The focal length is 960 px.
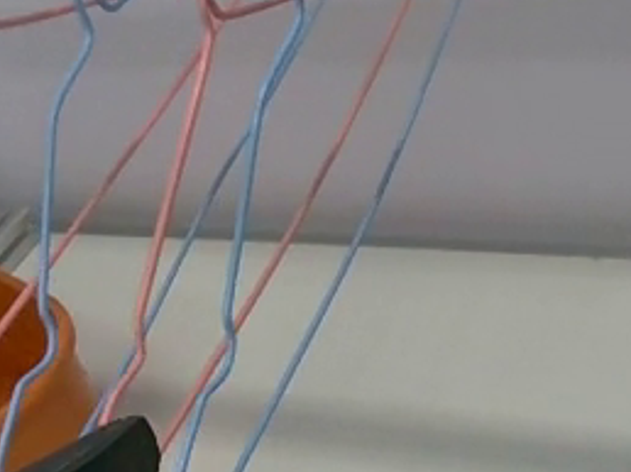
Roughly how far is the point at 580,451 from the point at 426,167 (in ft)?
1.050

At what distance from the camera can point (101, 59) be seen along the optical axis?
975mm

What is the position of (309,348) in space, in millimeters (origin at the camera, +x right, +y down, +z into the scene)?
(-4, 102, 863)

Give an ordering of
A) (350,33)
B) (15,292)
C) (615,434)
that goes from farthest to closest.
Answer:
(350,33) → (15,292) → (615,434)

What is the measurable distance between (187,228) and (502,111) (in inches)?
15.79

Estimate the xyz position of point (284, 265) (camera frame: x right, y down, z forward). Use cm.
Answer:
(-2.9, 3.1, 97.1)

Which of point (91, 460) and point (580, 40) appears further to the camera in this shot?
point (580, 40)

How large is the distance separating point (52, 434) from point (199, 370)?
0.706 ft

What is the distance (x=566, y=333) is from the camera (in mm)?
789

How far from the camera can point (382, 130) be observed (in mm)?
891

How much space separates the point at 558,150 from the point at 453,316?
0.568 ft

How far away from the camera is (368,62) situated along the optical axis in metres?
0.850

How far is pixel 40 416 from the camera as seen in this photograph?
2.169 feet

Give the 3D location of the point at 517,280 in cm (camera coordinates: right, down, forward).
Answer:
(18.5, 4.0, 85.9)

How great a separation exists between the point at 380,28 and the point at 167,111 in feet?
0.853

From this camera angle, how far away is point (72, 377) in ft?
2.262

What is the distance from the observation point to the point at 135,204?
1.092 m

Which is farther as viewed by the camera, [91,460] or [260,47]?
[260,47]

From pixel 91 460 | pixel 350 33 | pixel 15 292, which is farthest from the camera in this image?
pixel 350 33

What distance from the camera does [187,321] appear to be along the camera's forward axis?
94.0cm

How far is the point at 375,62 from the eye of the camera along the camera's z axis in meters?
0.846

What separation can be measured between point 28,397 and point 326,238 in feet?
1.367
